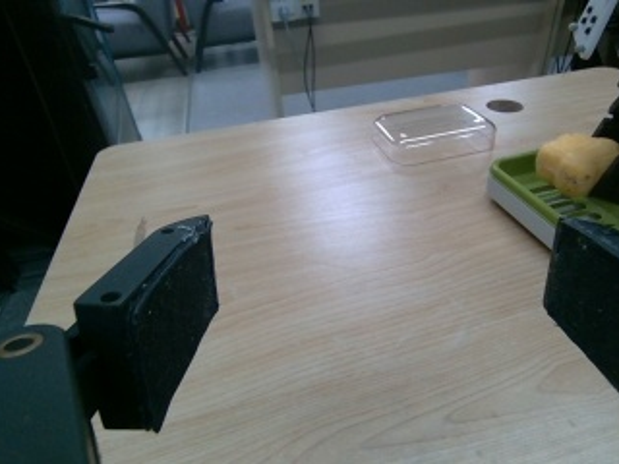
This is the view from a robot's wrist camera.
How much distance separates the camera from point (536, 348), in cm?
26.1 centimetres or so.

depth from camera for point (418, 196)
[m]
Somewhere near 0.414 metres.

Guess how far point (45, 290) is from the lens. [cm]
Close to 36.1 centimetres.

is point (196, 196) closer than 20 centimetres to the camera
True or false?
False.

